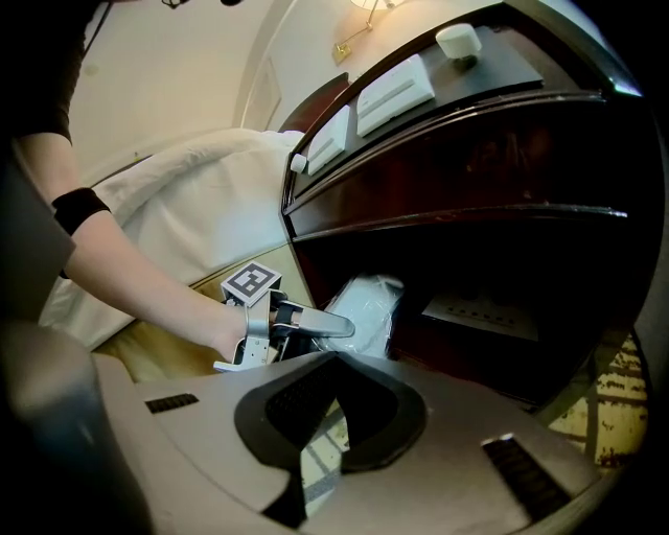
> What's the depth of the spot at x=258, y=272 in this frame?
That's 23 cm.
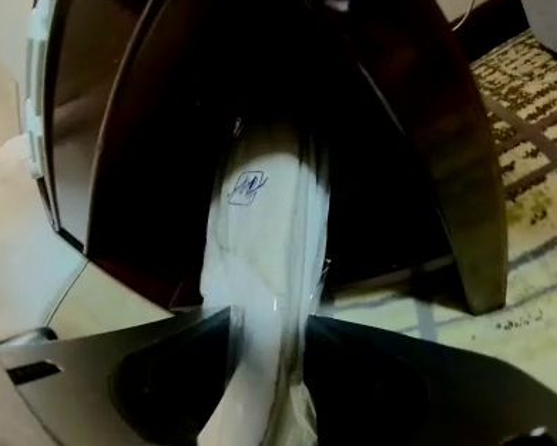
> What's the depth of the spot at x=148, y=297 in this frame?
That's 36 cm.
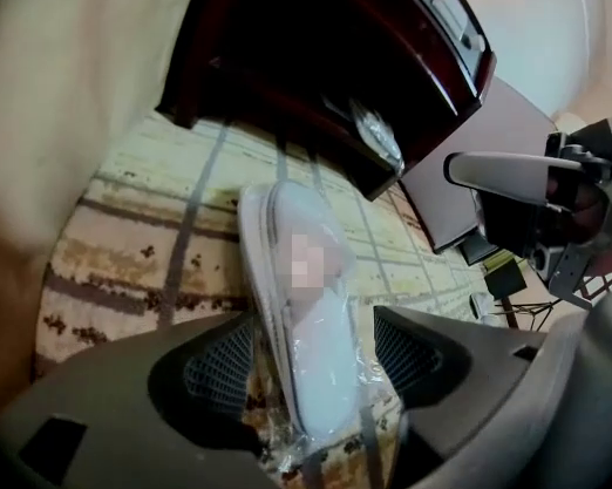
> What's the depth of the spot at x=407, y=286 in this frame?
That's 37 cm.
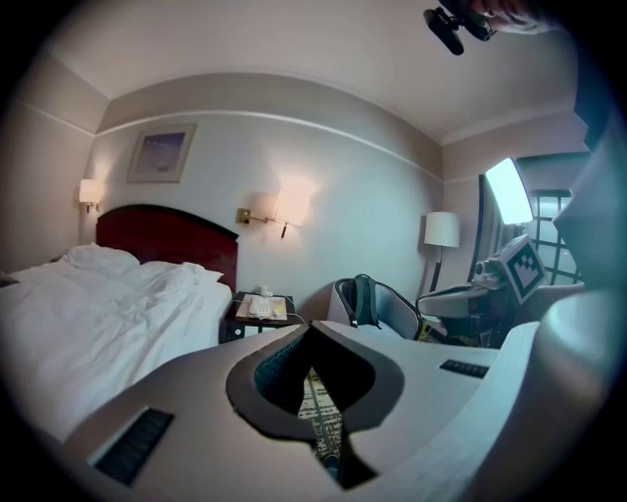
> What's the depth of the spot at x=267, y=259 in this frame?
That's 132 cm.
